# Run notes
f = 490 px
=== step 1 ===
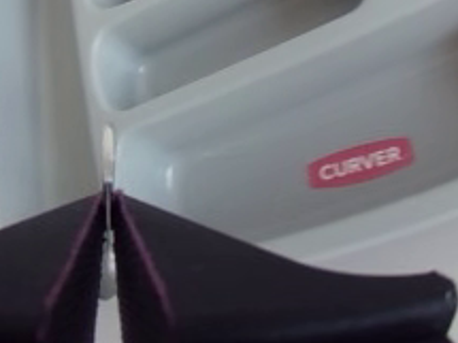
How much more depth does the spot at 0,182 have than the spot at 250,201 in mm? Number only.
34
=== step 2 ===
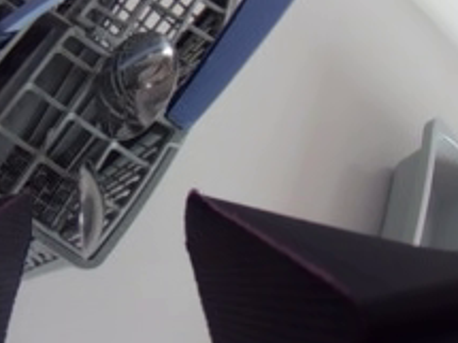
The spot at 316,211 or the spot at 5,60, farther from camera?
spot at 316,211
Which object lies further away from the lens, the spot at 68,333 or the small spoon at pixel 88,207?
spot at 68,333
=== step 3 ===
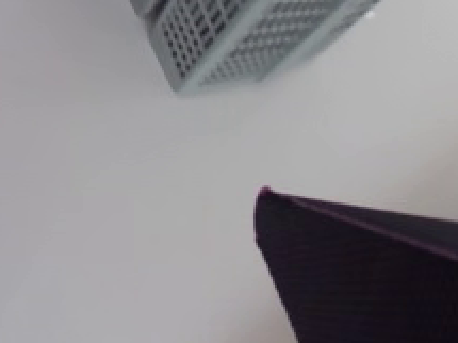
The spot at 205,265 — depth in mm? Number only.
281
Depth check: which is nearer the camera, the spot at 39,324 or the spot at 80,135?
spot at 39,324
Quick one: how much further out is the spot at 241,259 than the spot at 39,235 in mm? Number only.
53
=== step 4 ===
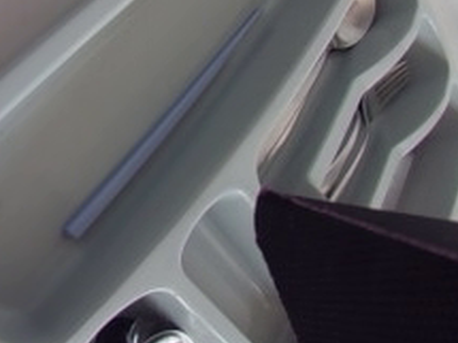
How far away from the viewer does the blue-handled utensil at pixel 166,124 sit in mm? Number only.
231
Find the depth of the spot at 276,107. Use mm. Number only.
217
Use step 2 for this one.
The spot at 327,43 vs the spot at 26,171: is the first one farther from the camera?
Yes.
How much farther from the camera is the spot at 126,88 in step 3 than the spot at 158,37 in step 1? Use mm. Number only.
76
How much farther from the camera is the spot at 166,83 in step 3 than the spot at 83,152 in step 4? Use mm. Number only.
103
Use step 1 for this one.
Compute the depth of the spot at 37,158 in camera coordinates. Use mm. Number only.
264
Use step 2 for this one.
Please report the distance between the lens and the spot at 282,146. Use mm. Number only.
371
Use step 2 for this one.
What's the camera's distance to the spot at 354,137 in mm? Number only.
423
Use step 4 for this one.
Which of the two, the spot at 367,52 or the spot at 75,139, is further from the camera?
spot at 367,52
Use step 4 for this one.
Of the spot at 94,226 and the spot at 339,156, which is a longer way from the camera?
spot at 339,156
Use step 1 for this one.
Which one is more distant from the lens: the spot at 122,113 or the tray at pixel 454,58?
spot at 122,113
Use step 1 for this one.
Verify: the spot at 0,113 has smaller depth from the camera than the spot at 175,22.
No.
